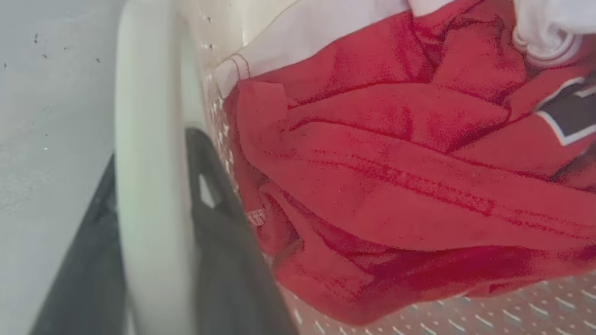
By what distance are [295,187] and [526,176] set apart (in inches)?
3.66

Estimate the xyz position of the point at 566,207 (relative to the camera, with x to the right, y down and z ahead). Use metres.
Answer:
(0.105, 0.015, 0.226)

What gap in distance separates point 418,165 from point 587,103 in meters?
0.072

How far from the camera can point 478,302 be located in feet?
0.883

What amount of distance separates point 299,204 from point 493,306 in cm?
10.5

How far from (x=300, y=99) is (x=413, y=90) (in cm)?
5.0

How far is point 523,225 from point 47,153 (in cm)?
22.7

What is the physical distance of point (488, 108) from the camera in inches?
9.16

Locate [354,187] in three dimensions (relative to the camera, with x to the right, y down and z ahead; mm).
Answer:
(24, 8, 232)

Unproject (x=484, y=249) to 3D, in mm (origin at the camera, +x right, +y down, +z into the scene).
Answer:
(80, 35, 244)

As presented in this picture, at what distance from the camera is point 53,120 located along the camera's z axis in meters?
0.244

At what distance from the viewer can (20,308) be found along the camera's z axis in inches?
9.96

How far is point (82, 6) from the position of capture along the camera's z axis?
235mm

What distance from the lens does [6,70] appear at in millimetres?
233

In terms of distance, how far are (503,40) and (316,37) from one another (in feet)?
0.266

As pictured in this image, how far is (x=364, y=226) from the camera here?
232 millimetres

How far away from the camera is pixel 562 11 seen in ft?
0.696

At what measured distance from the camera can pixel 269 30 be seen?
0.245 metres
